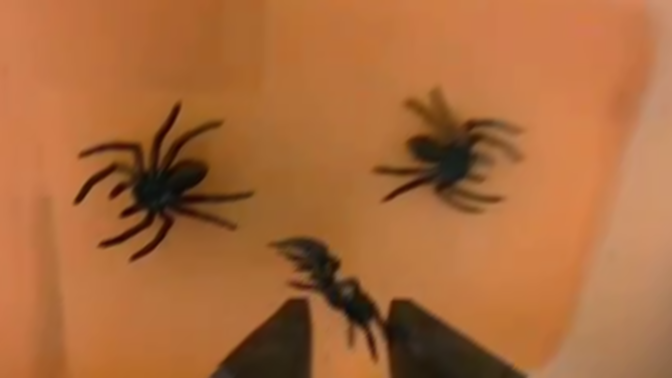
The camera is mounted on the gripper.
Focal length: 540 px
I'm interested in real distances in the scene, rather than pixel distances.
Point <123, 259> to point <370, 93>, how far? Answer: Just about 6.9cm.
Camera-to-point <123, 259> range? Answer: It's roughly 12.0cm from the lens.
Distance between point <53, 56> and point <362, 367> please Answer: It's about 10.8cm.
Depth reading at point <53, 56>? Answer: Its depth is about 10.5cm.
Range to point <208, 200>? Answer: Roughly 12.2cm.
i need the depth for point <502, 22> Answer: The camera is 13.1cm from point <502, 22>.
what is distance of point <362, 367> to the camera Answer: Its depth is about 14.8cm.
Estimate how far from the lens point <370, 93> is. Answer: Around 12.7cm.
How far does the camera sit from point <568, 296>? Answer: 16.3cm from the camera.
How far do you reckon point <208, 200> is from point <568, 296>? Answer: Estimated: 11.1cm.
